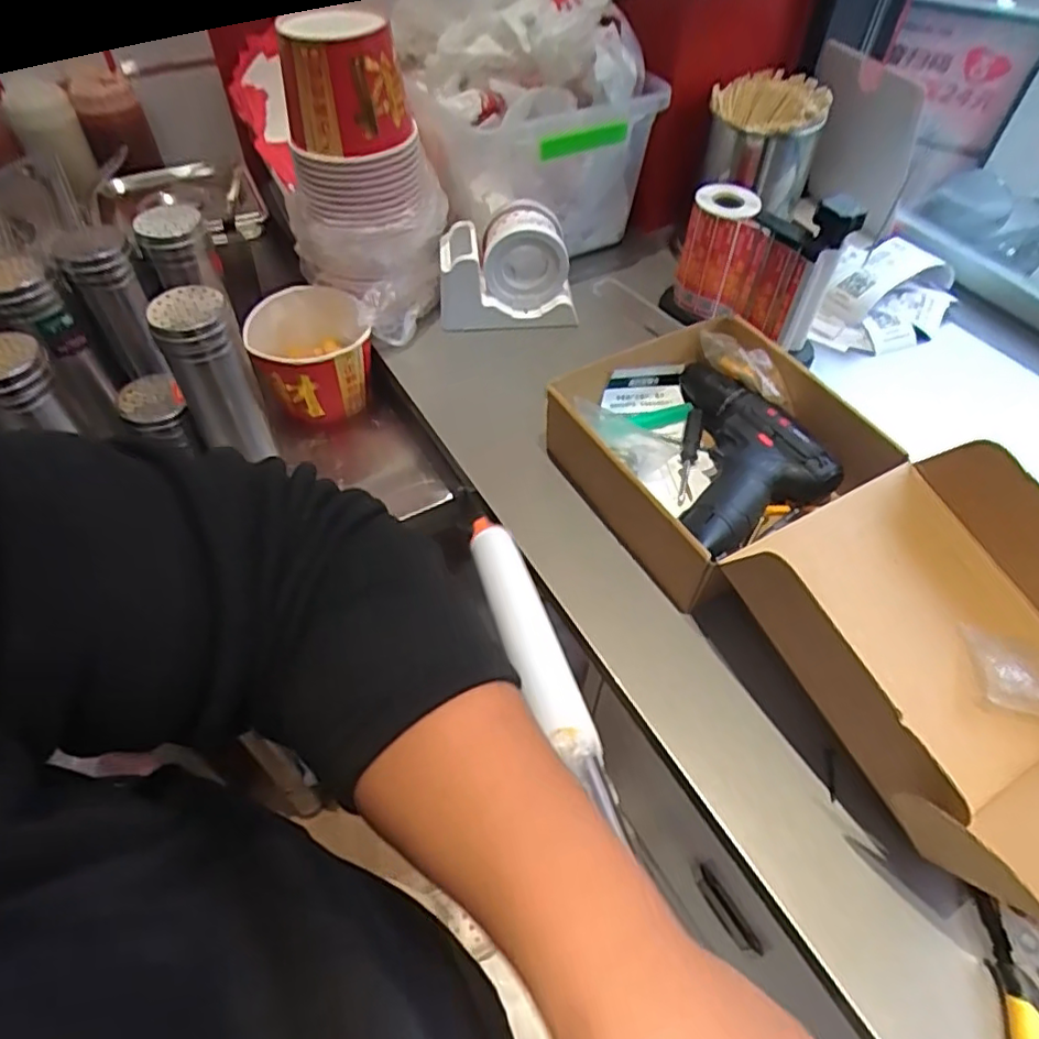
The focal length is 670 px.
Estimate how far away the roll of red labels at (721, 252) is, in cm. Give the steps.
Opposite edges: (735, 185), (700, 320)
True span ≈ 14.7 cm
Span in the image = √((735 - 700)² + (320 - 185)²) = 139 px
Distance from the camera = focal length × true span / span in the image = 670 × 14.7 / 139 = 70.9 cm
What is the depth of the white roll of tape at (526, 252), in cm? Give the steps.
Opposite edges: (526, 200), (526, 319)
True span ≈ 12.8 cm
Span in the image = 319 - 200 = 119 px
Distance from the camera = focal length × true span / span in the image = 670 × 12.8 / 119 = 72.1 cm
